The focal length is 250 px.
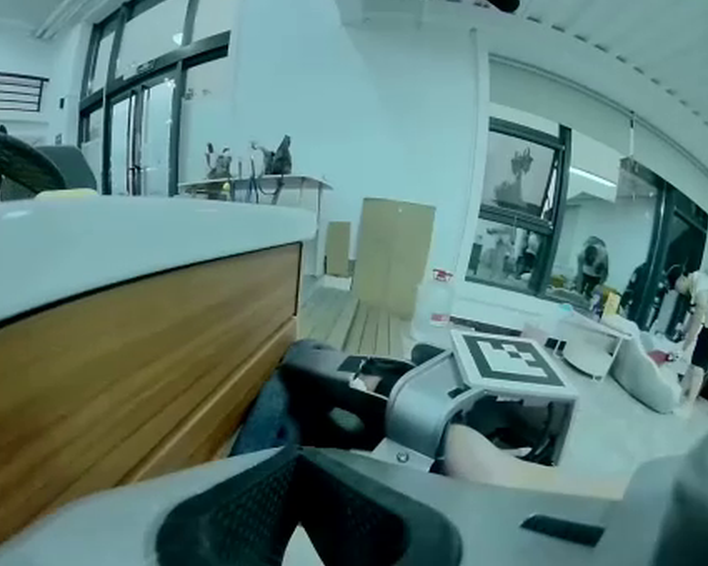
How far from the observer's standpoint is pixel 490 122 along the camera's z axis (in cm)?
216.2

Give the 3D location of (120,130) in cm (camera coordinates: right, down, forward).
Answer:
(-333.3, -254.5, 259.1)

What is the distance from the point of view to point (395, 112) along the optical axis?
6.820 ft

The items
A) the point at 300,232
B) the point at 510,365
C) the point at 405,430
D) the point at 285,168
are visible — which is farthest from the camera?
the point at 285,168

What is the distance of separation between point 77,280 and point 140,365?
0.134 feet

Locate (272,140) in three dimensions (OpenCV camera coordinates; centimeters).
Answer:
(-71.9, -139.2, 221.6)

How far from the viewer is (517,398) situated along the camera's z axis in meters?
0.12

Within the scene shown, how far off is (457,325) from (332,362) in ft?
7.73

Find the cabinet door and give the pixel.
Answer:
(47, 425)

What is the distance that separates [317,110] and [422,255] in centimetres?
161.1

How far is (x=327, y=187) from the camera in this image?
6.394ft

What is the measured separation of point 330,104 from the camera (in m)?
2.11

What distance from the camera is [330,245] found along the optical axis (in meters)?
2.30

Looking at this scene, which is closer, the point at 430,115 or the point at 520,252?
the point at 430,115

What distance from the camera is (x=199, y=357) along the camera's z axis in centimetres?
10.2

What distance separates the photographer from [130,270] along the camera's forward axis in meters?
0.06

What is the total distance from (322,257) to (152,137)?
3.09 meters

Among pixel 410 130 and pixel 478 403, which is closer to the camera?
pixel 478 403
